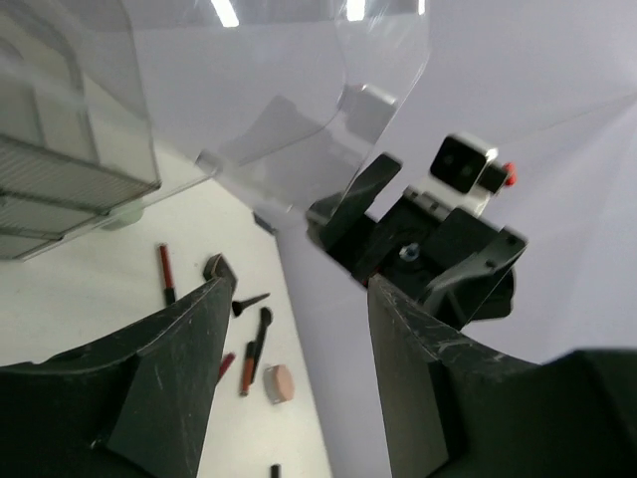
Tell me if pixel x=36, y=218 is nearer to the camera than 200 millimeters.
Nope
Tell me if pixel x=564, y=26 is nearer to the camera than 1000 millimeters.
Yep
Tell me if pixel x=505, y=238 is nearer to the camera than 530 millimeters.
Yep
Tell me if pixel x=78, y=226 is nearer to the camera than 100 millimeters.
Nope
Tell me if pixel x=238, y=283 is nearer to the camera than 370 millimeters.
Nope
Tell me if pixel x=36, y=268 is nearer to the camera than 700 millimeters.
Yep
